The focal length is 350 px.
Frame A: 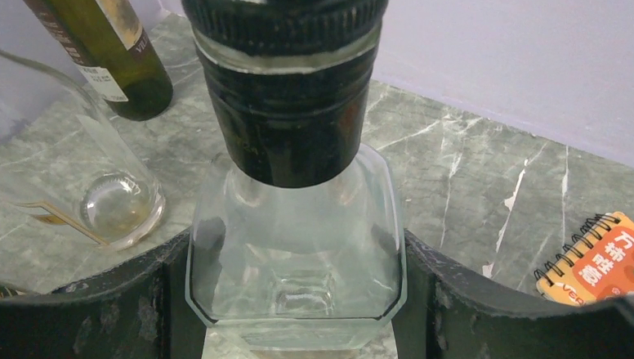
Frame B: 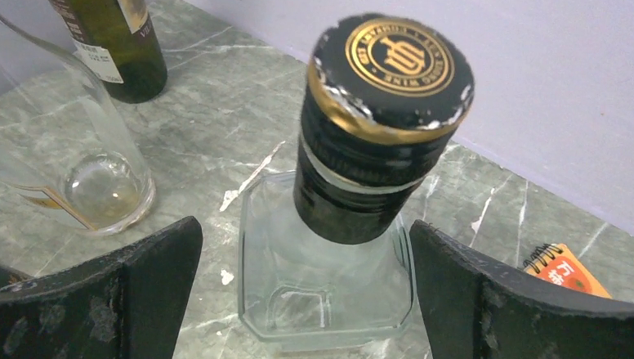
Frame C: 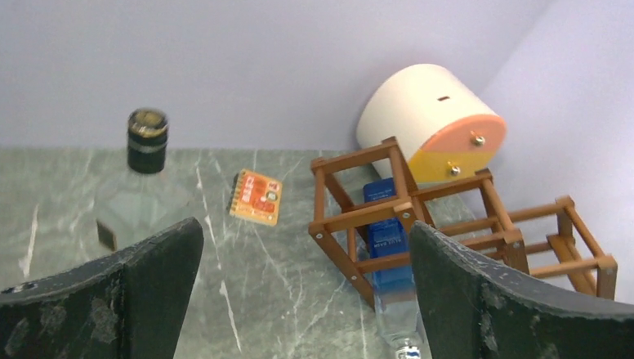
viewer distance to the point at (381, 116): 26.3 in
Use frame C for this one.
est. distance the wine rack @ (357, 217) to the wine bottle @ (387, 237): 6.2 in
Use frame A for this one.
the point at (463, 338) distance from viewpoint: 2.6 in
